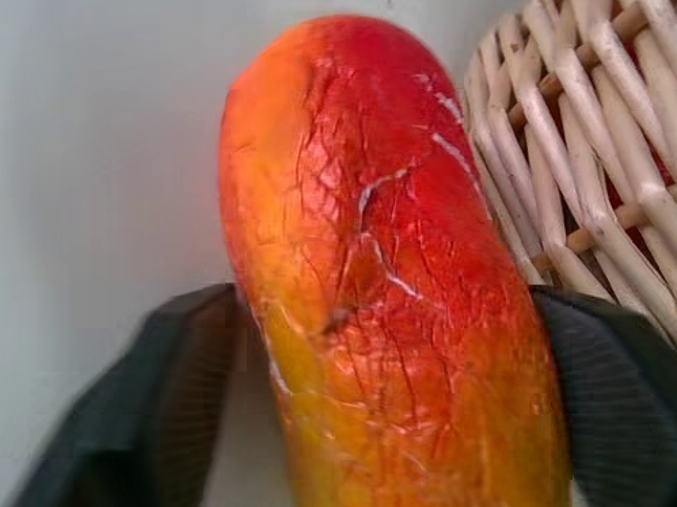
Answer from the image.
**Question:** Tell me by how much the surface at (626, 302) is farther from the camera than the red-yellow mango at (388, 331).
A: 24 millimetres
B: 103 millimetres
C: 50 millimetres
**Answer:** A

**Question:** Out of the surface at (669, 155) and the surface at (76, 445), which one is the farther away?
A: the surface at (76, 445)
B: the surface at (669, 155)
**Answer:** B

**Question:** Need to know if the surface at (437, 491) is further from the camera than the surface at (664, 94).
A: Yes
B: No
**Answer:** B

